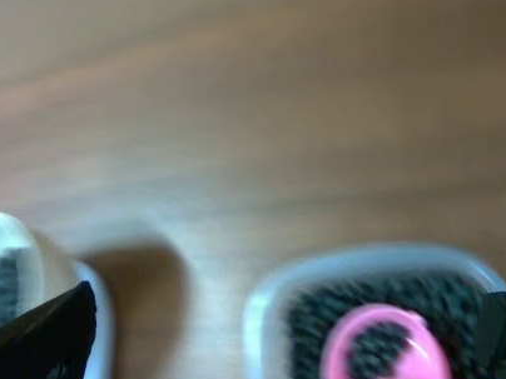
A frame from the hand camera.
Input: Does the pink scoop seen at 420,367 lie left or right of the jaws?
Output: right
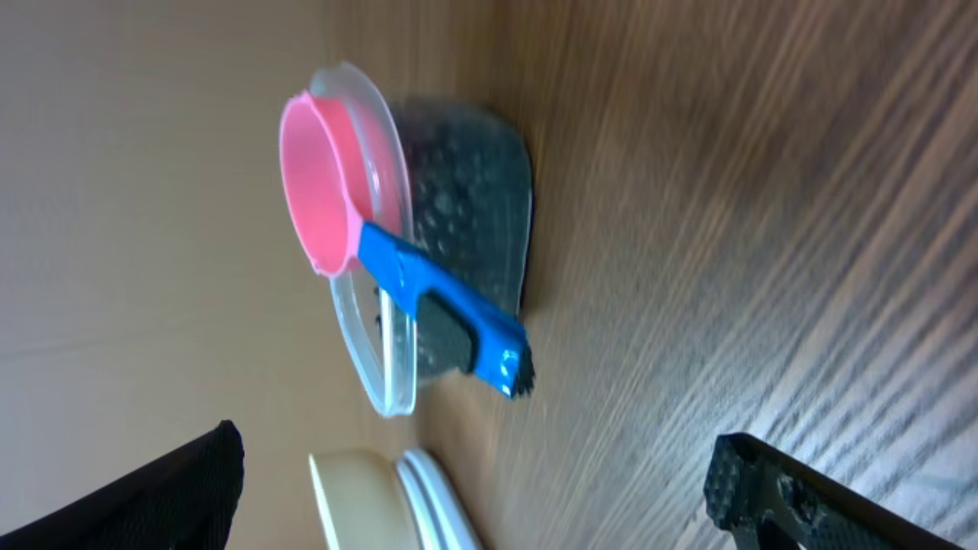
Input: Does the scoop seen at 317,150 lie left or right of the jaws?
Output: left
